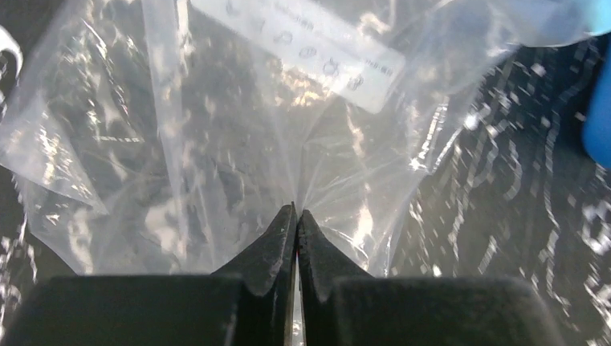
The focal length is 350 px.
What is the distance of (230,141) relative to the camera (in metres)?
0.208

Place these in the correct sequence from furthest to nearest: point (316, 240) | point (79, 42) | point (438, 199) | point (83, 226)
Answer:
point (438, 199) > point (83, 226) > point (79, 42) > point (316, 240)

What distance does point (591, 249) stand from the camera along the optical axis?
26.5 cm

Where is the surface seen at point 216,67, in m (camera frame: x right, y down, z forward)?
(-0.051, -0.061, 0.198)

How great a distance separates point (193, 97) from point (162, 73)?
0.069 feet

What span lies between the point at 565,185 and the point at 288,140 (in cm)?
20.3

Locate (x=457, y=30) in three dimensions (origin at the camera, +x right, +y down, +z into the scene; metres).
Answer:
(0.093, -0.088, 0.213)

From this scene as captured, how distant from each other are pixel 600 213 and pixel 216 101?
0.943 ft

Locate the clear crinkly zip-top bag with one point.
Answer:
[208, 136]

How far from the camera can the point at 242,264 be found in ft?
0.282

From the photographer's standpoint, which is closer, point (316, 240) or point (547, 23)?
point (316, 240)

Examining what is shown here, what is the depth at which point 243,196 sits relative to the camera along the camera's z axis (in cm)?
21.7

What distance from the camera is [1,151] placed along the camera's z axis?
0.627 ft

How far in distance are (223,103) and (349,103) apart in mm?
76

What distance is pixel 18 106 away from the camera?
187 millimetres

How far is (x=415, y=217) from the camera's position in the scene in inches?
9.36

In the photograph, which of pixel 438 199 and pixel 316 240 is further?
pixel 438 199

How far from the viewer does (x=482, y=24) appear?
8.44 inches
